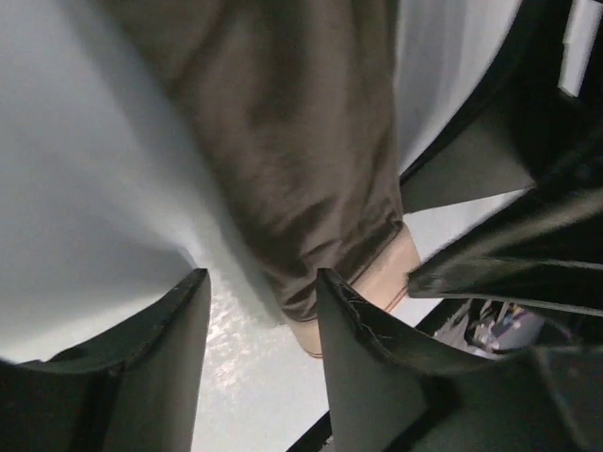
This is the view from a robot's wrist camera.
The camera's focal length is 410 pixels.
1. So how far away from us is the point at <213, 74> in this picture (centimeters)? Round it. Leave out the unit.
11
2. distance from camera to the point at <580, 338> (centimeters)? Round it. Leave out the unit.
42
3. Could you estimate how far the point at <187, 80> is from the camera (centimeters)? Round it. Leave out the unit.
11
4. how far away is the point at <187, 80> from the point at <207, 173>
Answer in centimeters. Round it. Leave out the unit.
4
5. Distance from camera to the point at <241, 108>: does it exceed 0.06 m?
yes
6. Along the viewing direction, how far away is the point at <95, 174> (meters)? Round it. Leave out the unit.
0.11
